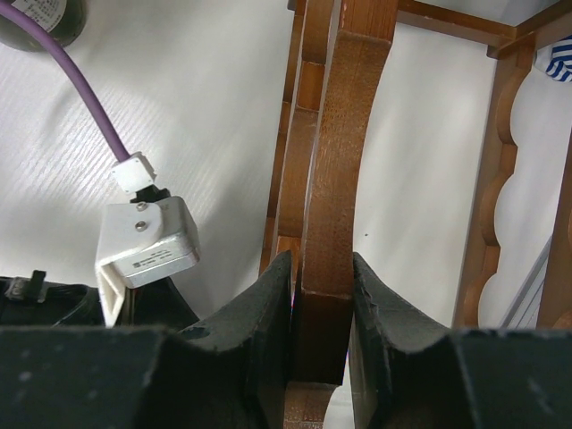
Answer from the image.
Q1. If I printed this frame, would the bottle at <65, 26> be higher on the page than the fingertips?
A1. yes

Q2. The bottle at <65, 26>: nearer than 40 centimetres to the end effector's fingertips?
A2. yes

